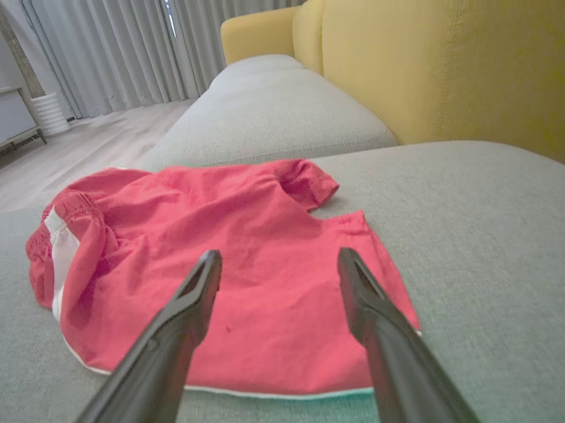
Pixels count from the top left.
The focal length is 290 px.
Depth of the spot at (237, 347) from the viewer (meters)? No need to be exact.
approximately 0.15 m
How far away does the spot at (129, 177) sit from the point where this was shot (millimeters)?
approximately 332 mm
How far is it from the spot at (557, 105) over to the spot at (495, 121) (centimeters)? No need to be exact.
approximately 11 cm
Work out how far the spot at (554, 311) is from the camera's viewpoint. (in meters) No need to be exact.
approximately 0.16 m
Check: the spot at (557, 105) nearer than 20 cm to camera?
no
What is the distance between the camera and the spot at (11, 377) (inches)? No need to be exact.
approximately 6 in
